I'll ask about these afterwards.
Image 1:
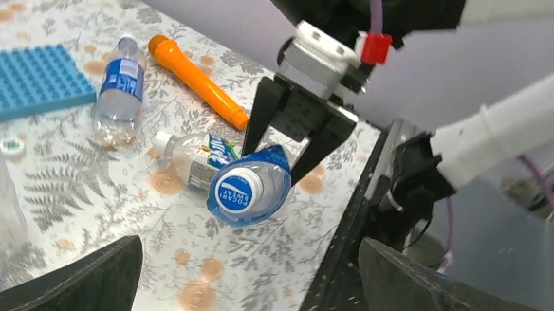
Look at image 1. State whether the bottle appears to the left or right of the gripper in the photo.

Left

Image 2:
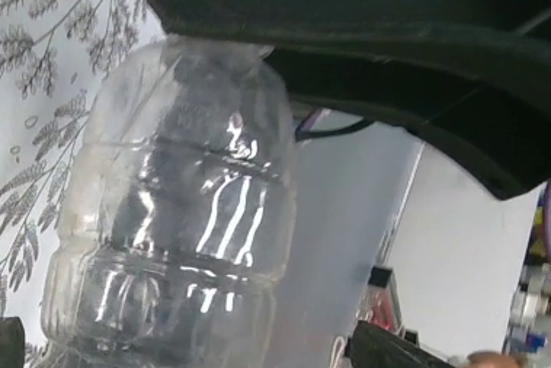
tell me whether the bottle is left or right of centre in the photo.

Left

